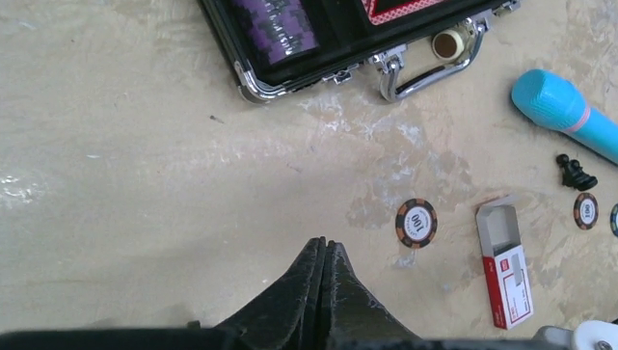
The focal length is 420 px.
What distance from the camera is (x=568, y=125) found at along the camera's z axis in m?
0.358

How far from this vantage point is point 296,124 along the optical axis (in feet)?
0.949

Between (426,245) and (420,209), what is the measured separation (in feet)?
0.097

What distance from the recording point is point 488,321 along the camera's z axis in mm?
353

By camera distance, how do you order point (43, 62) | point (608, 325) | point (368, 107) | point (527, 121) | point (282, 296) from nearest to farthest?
point (282, 296)
point (608, 325)
point (43, 62)
point (368, 107)
point (527, 121)

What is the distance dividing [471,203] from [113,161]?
0.276m

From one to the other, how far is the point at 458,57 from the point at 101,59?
0.259 meters

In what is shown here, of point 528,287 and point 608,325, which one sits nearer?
point 608,325

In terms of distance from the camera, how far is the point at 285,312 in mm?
83

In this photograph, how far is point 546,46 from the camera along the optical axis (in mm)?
397

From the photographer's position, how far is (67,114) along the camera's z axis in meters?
0.237

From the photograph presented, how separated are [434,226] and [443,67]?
0.130 metres

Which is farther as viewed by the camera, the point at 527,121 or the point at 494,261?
the point at 527,121

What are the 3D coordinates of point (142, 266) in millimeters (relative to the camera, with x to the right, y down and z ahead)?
(-96, 53, 249)

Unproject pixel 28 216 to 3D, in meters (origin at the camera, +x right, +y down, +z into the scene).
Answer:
(-0.145, 0.022, 0.229)

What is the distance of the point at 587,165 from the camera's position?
41.8 centimetres

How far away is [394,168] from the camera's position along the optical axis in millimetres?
319

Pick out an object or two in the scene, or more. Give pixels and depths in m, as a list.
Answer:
- blue cylinder [579, 120]: 0.357 m
